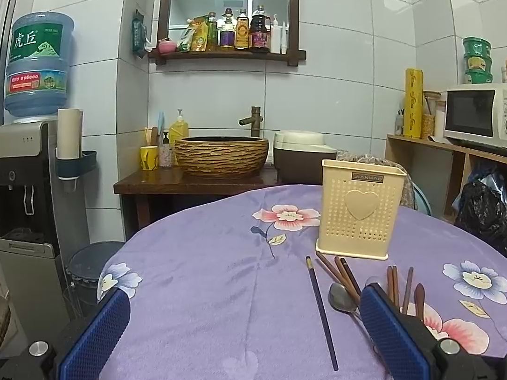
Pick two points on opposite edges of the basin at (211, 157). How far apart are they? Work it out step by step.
True span: about 34.8 cm
Edge pixels: (176, 156), (266, 156)
Span in the image = 266 - 176 = 90 px
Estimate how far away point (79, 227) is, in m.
1.003
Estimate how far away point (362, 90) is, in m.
1.353
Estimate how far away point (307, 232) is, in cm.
57.0
